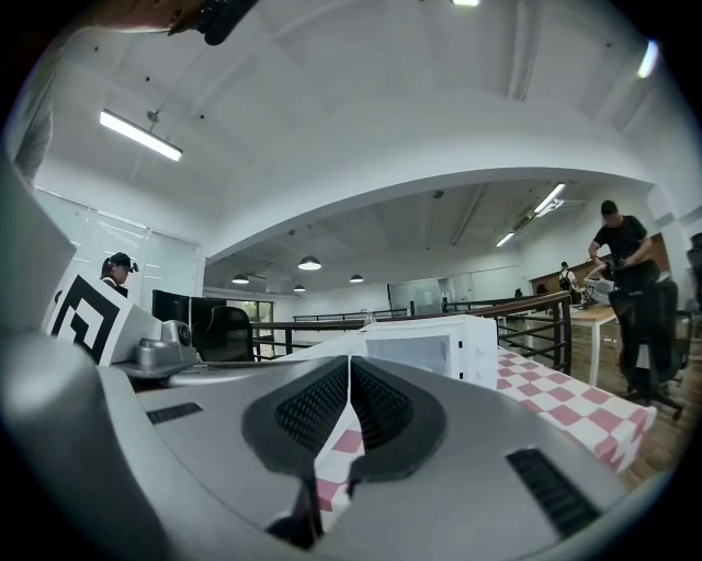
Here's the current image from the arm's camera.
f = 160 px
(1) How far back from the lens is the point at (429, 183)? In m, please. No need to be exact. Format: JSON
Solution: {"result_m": 1.3}
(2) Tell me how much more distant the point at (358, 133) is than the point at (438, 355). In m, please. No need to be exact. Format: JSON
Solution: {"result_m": 1.0}
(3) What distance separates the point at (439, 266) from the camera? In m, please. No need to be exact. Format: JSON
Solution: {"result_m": 5.1}
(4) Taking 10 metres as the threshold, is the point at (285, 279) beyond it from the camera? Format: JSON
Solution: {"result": false}
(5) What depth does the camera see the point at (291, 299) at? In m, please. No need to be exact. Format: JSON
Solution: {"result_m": 6.0}
